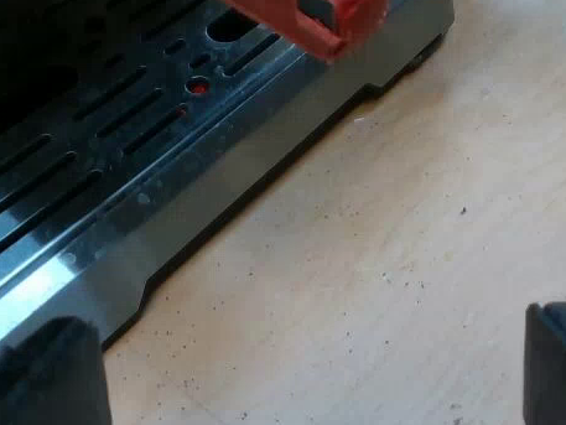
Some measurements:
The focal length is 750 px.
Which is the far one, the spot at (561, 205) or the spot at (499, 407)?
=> the spot at (561, 205)
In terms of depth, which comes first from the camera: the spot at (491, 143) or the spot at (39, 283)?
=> the spot at (39, 283)
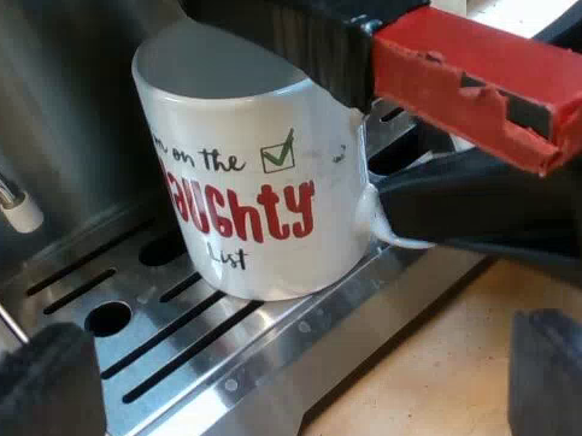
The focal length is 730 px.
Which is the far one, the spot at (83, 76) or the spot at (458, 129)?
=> the spot at (83, 76)
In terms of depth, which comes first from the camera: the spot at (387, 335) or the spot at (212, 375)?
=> the spot at (212, 375)
